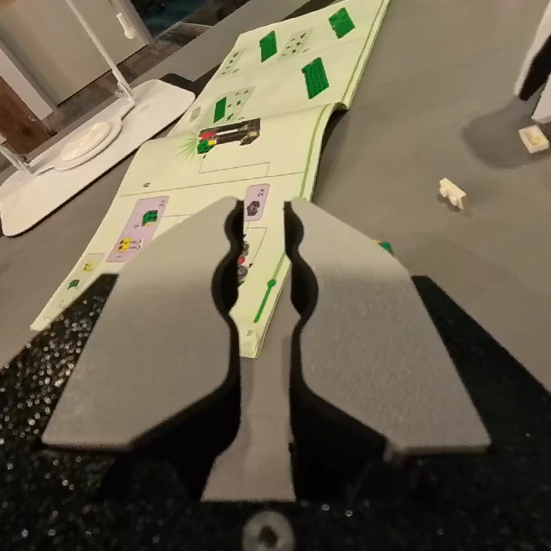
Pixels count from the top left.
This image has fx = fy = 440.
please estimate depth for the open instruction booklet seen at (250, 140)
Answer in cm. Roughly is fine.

29 centimetres

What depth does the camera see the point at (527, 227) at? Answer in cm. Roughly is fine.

19 centimetres

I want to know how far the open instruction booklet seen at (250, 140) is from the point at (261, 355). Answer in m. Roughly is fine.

0.16 metres

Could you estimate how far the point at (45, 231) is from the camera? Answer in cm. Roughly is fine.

38 centimetres

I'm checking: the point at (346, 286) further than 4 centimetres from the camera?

yep

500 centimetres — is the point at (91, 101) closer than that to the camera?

yep

